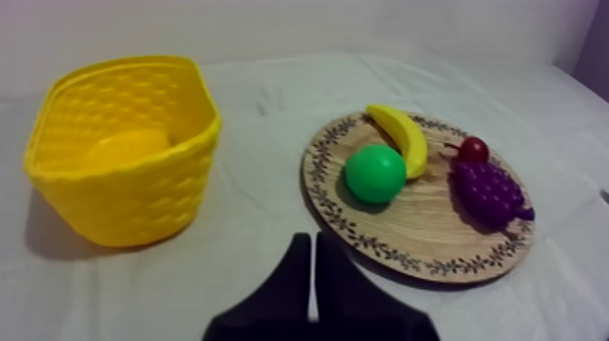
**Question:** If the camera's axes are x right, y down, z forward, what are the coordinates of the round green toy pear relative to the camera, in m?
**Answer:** (0.076, -0.006, 0.372)

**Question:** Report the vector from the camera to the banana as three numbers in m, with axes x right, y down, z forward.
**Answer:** (0.130, -0.075, 0.491)

